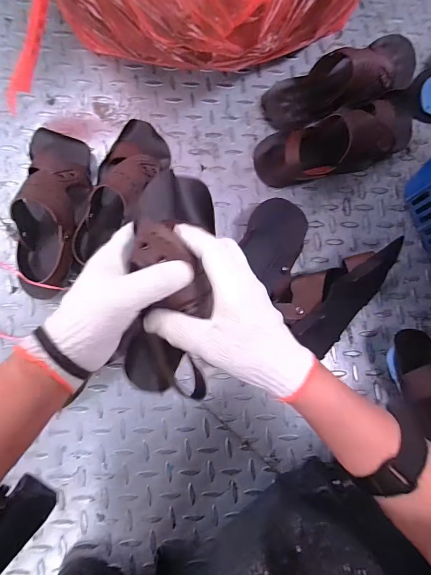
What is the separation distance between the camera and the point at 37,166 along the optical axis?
48.2 cm

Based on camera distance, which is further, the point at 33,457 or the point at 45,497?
the point at 33,457

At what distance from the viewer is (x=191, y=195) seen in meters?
0.319

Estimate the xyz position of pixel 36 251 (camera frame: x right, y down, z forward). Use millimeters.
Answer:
(-281, -57, 499)

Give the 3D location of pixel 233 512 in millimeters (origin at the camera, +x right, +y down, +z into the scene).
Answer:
(26, 331, 468)

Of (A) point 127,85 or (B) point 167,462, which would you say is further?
(A) point 127,85

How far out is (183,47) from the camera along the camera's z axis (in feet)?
1.475

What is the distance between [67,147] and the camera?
0.518 metres

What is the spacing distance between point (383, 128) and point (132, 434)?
0.622 metres

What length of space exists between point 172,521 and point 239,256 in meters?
0.426

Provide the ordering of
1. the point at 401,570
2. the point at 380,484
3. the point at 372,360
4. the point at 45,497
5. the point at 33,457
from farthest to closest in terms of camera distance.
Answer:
1. the point at 372,360
2. the point at 33,457
3. the point at 401,570
4. the point at 380,484
5. the point at 45,497

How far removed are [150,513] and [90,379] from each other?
21.4 cm

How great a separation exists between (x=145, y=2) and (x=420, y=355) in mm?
643

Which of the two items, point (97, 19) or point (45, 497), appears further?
point (97, 19)

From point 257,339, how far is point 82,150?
0.456 m

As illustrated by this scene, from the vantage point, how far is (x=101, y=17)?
1.600 ft

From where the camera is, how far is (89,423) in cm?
47.4

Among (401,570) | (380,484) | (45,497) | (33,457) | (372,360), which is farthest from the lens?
(372,360)

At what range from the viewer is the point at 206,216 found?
12.38 inches

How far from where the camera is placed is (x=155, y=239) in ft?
0.839

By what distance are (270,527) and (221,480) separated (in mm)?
120

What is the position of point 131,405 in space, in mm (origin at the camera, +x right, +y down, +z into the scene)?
(-127, 180, 483)

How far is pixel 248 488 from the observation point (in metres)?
0.473
